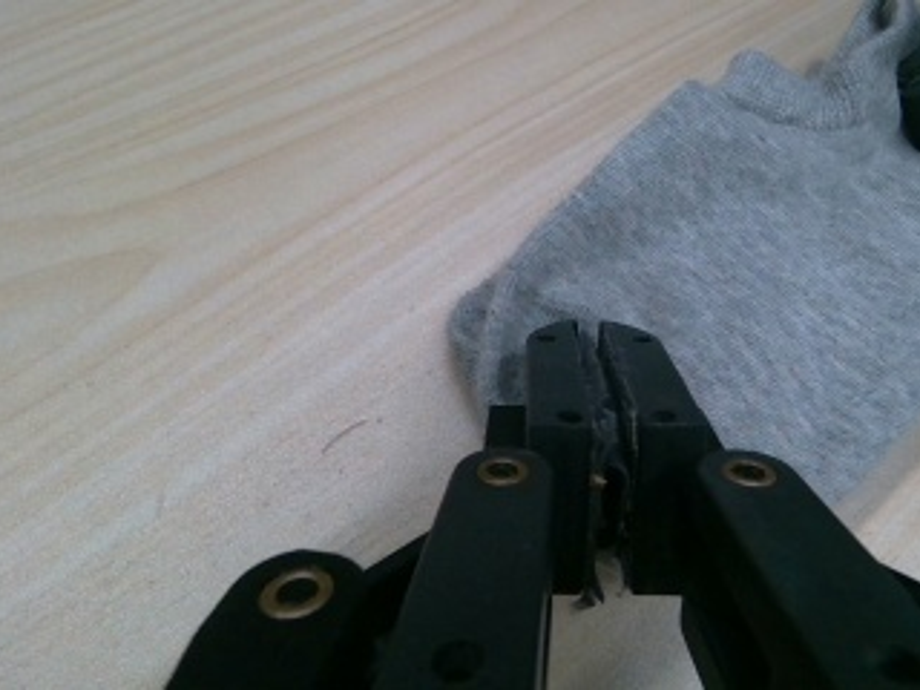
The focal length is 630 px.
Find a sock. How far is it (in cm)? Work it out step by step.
Pixel: (803, 260)
Opposite edges: (630, 136), (919, 424)
Size in the image = √((919 − 630)² + (424 − 136)²) = 408 px
Physical size ≈ 7.9 cm
Distance from the camera = focal length × physical size ÷ size in the image = 630 × 7.9 ÷ 408 = 12.2 cm
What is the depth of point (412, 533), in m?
0.108
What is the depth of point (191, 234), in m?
0.134
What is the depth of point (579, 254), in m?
0.118
